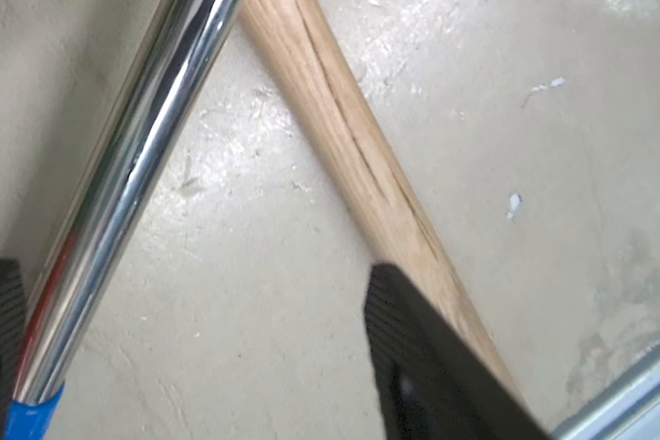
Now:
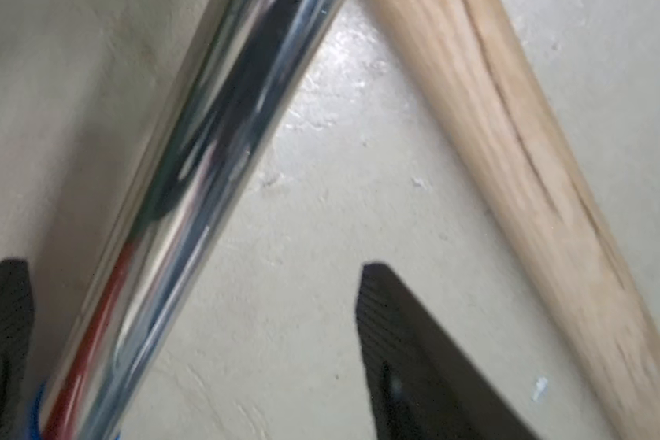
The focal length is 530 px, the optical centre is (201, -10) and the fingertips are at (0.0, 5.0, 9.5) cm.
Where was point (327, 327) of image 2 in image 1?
[232, 309]
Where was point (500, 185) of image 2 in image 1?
[345, 176]
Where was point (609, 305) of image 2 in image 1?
[428, 273]
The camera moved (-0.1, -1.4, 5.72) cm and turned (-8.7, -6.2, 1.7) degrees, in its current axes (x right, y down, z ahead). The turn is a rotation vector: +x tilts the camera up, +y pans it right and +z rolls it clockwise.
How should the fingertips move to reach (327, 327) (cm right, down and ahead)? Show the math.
Same point in image 1: (232, 309)
Lens distortion: small
Without the rotation = (232, 309) rotated by (8.7, 6.2, -1.7) degrees = (294, 209)
Shift in y = 209 − 327 = -118 px
Pixels from centre = 209 − (-10) = 219 px
Depth = (focal length × move down − pixels from centre × move ahead) ÷ shift = (530 × (-1.4) − 219 × 5.72) ÷ (-118) = (-742 − 1252.68) ÷ (-118) = -1994.68 ÷ (-118) = 16.9 cm
Right of the camera ≈ 4.0 cm
Down from the camera ≈ 10.1 cm
Offset = (right, down, depth) − fingertips = (4.0, 10.1, 16.9) − (0.0, 5.0, 9.5) = (4.0, 5.1, 7.4) cm
Between the fingers? no
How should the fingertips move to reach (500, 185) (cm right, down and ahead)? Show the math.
Same point in image 1: (345, 176)
Lens distortion: small
Without the rotation = (345, 176) rotated by (8.7, 6.2, -1.7) degrees = (406, 89)
Shift in y = 89 − 185 = -96 px
Pixels from centre = 89 − (-10) = 99 px
Depth = (focal length × move down − pixels from centre × move ahead) ÷ shift = (530 × (-1.4) − 99 × 5.72) ÷ (-96) = (-742 − 566.28) ÷ (-96) = -1308.28 ÷ (-96) = 13.6 cm
Right of the camera ≈ 7.7 cm
Down from the camera ≈ 4.7 cm
Offset = (right, down, depth) − fingertips = (7.7, 4.7, 13.6) − (0.0, 5.0, 9.5) = (7.7, -0.3, 4.1) cm
Between the fingers? no
